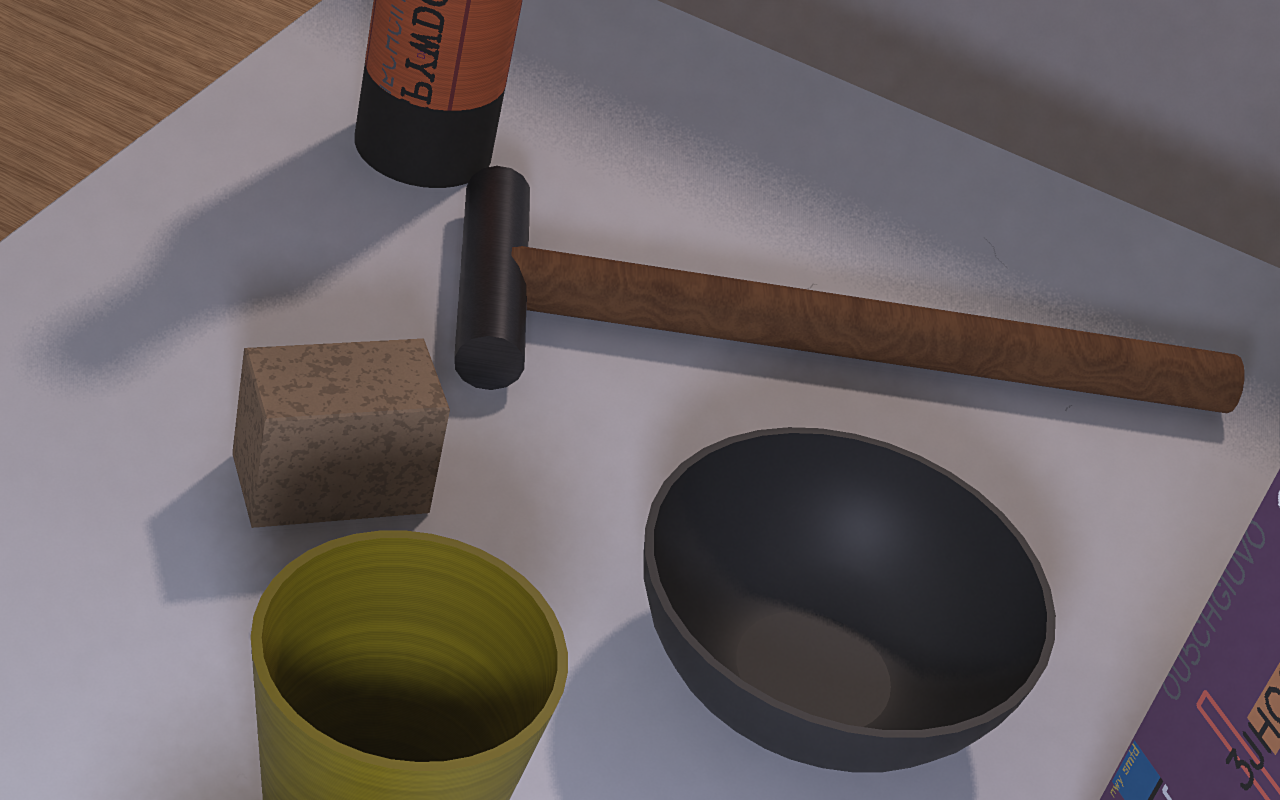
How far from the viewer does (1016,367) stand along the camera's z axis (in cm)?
89.0

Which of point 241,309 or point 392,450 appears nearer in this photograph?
point 392,450

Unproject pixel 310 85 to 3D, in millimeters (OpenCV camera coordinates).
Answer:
(-145, -139, 963)

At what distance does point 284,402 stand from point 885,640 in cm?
22.6

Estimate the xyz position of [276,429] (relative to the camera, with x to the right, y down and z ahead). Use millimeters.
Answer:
(-121, 10, 728)

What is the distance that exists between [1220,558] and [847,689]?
0.613 ft

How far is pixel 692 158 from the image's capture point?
0.981 m

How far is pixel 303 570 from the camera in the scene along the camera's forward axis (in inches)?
24.31

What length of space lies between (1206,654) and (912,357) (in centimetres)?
29.9

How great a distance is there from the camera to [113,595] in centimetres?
72.2

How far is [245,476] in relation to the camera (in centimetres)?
76.1

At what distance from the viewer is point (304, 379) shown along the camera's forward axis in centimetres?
74.2

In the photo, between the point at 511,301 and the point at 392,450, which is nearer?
the point at 392,450

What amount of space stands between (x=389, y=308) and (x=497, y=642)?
0.251 m

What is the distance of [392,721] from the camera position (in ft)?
2.200

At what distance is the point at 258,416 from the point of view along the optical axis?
73.3 centimetres
